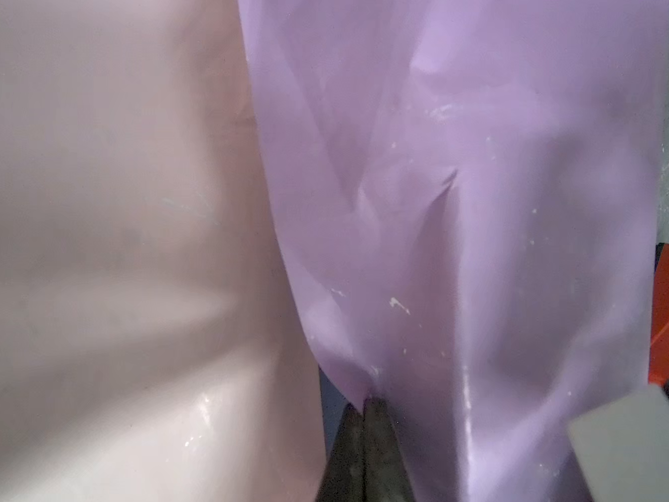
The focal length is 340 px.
camera depth of point (134,304) (mm) = 108
point (134,491) distance to camera (mm) = 115
nearer item, point (159,57) vs point (376,446) = point (376,446)
distance from camera to point (509,180) (mm) = 64
distance camera to point (452,193) (mm) = 61
line length point (159,57) to point (35,236) (mm) = 55
point (35,236) distance from lens (mm) = 94
